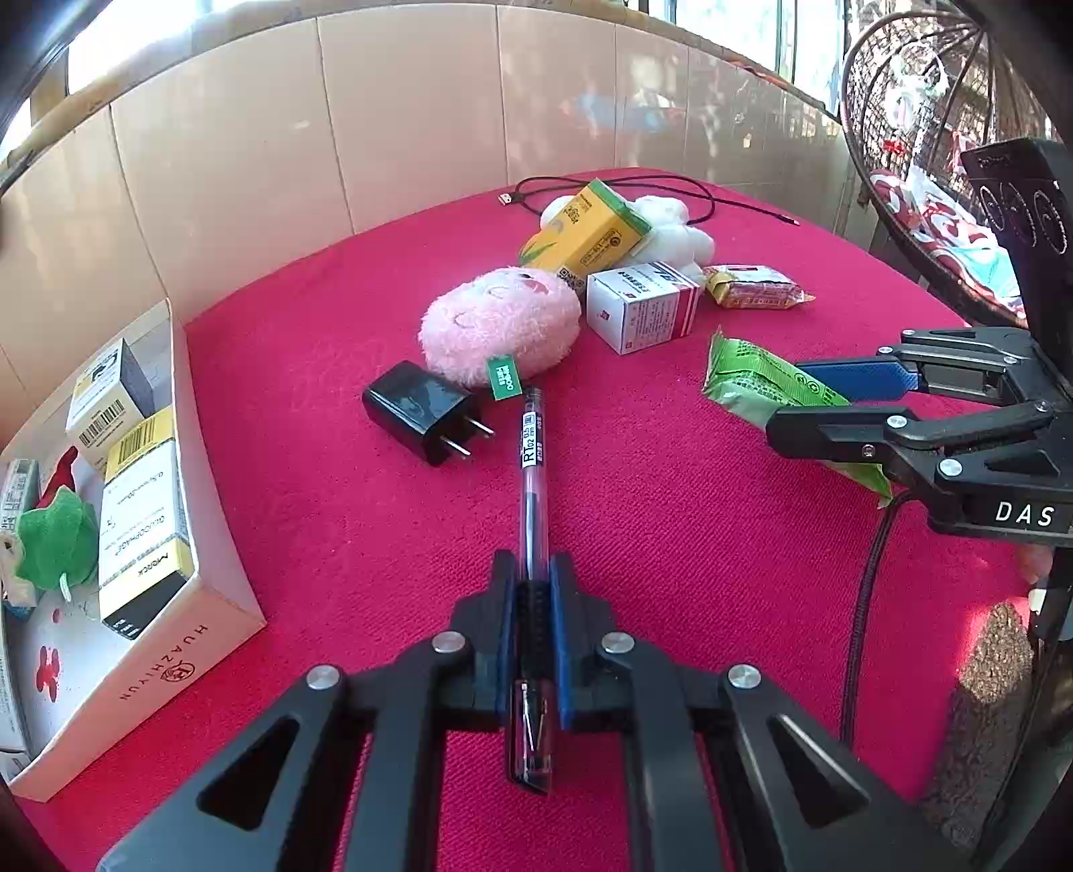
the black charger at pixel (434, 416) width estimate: 3.0 cm
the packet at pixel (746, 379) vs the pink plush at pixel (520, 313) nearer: The packet
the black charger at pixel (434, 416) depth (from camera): 15.0 cm
